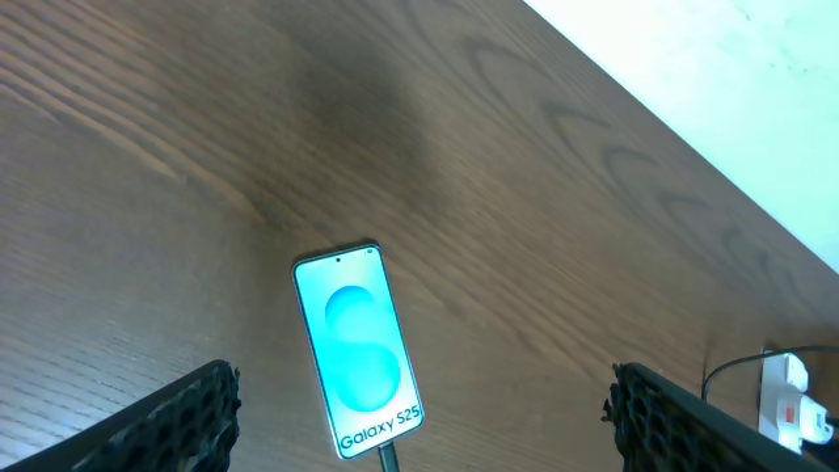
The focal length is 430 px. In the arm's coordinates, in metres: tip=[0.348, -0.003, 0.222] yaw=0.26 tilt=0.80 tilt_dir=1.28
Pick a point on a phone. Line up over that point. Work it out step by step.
Phone: pixel (359, 352)
Where the gripper would land: (263, 344)
Offset right in the picture ≈ 0.068 m
Offset up in the picture ≈ -0.007 m
Picture right, in the arm's axes = (cos(yaw), sin(yaw)) = (cos(0.26), sin(0.26)) = (0.966, 0.257)
Picture up, in the arm's axes = (-sin(yaw), cos(yaw)) = (-0.257, 0.966)
Move = offset right × picture right + offset up × picture up = 0.068 × (0.966, 0.257) + (-0.007) × (-0.257, 0.966) = (0.067, 0.011) m
New position = tip + move = (0.348, -0.003) + (0.067, 0.011) = (0.415, 0.008) m
Distance to move = √(0.067² + 0.011²) = 0.068 m
Lined up before moving (within 0.02 m)? 0.068 ≥ 0.02, so no
